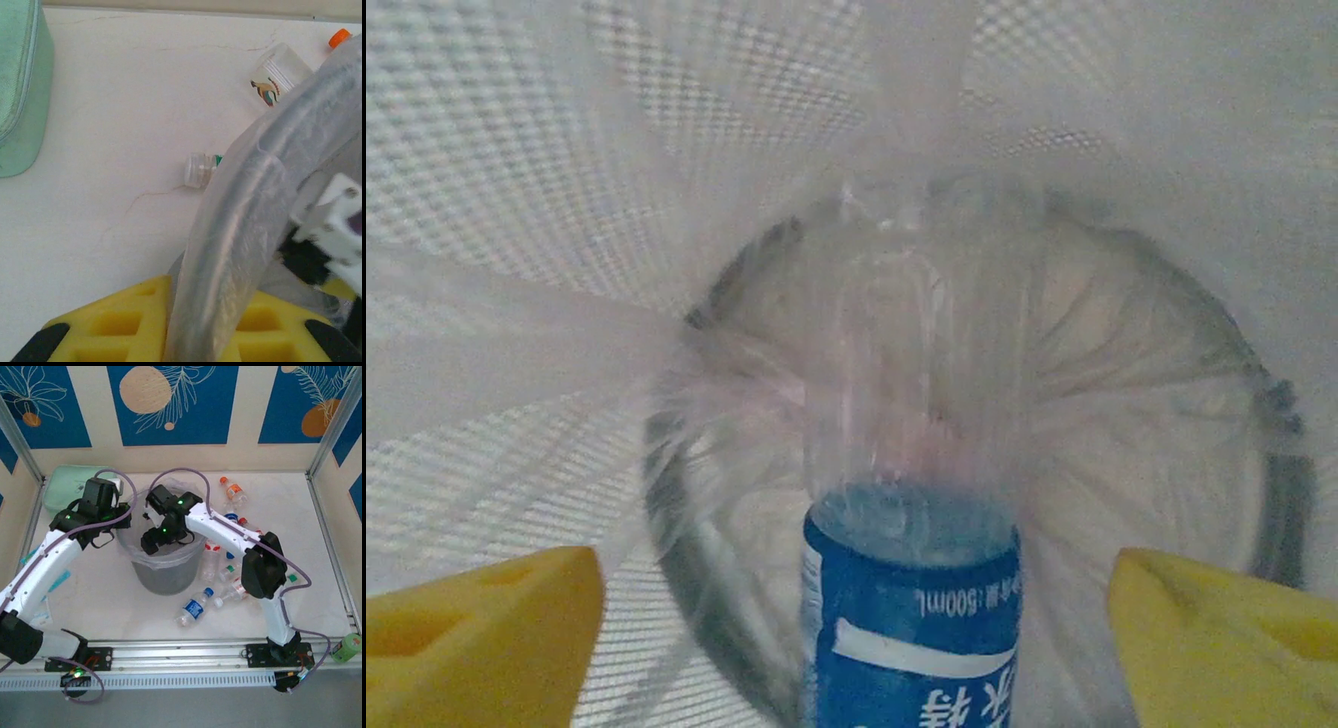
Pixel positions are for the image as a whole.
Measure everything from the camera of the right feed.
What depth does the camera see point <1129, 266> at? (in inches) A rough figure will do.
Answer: 7 inches
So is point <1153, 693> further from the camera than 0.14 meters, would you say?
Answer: No
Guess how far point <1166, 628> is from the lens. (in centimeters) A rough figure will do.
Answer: 8 centimeters
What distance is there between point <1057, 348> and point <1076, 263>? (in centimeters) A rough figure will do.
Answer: 3 centimeters
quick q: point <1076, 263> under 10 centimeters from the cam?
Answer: No
